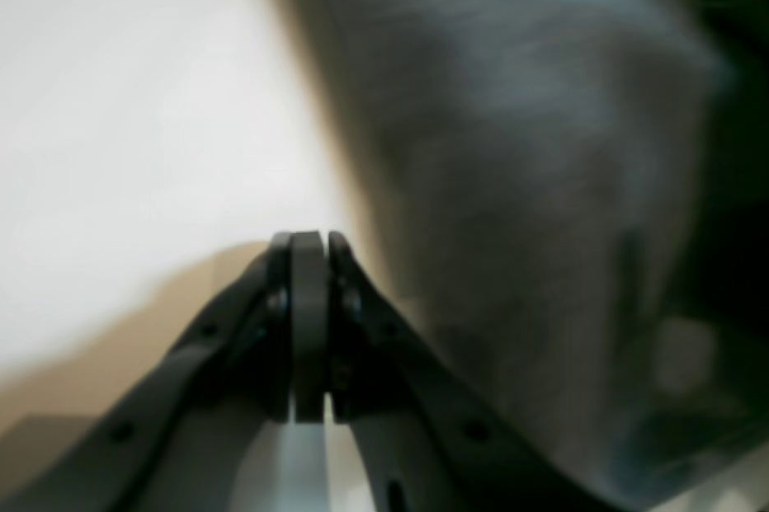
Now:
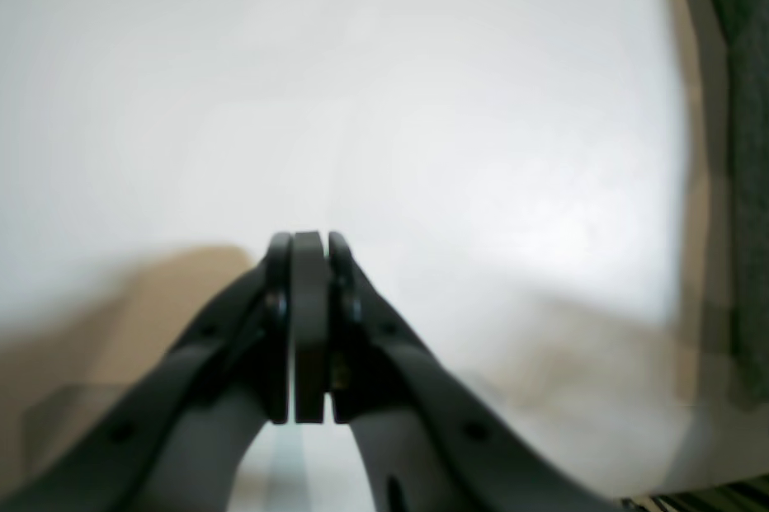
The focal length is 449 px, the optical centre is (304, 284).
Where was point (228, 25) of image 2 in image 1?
out of view
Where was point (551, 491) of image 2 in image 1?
on the gripper
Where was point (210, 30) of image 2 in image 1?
out of view
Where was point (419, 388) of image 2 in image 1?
on the gripper
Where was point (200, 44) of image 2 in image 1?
out of view
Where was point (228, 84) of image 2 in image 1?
out of view
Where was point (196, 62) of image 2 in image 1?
out of view
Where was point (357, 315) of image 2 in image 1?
on the gripper
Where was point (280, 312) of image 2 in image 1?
on the gripper
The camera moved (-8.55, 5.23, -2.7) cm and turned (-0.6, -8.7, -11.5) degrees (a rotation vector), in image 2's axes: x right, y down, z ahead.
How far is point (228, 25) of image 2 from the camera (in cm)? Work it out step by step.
Same point in image 1: out of view, so can't triangulate
Depth by eye ≈ 13.0 cm
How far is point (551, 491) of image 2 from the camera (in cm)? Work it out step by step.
Same point in image 1: it moves with the camera, so can't triangulate
Depth by eye ≈ 5.4 cm
